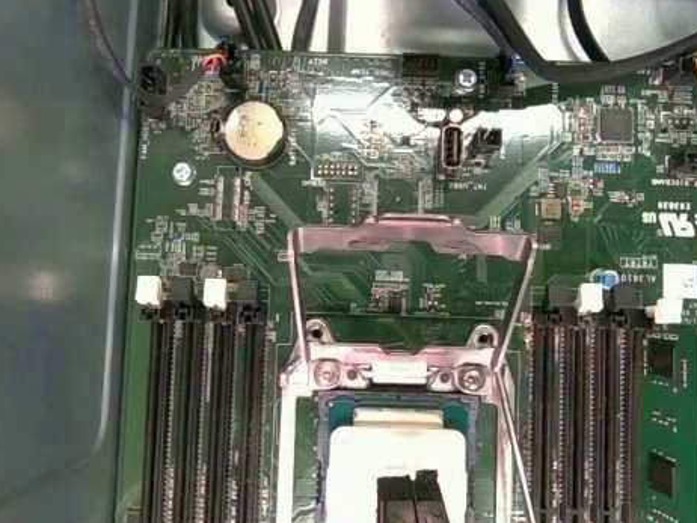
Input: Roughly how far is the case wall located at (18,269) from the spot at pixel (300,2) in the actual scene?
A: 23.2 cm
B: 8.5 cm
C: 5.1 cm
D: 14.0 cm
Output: D: 14.0 cm
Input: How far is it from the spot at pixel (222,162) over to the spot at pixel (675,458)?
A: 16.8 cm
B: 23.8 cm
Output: A: 16.8 cm
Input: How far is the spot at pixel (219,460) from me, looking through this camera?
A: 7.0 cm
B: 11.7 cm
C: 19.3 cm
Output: C: 19.3 cm
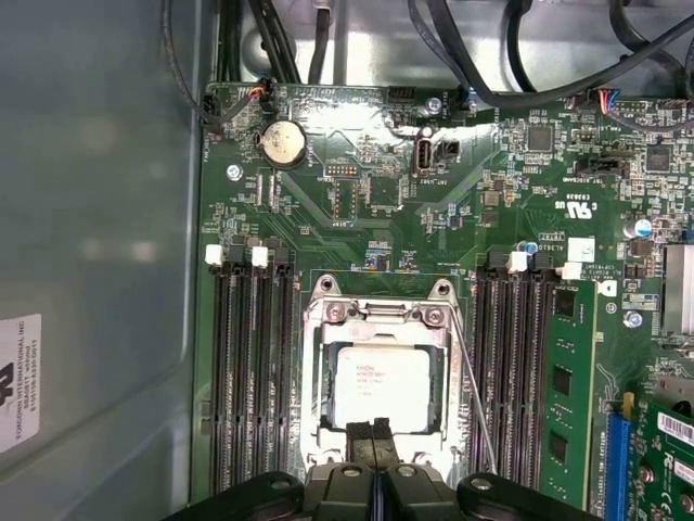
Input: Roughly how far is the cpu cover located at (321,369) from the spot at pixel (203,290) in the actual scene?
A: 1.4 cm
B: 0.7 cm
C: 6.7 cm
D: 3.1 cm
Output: C: 6.7 cm
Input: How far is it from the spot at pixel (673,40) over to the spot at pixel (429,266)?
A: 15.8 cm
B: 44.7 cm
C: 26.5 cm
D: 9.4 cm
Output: A: 15.8 cm
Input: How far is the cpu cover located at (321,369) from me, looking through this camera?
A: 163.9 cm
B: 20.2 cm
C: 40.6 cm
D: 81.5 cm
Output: B: 20.2 cm
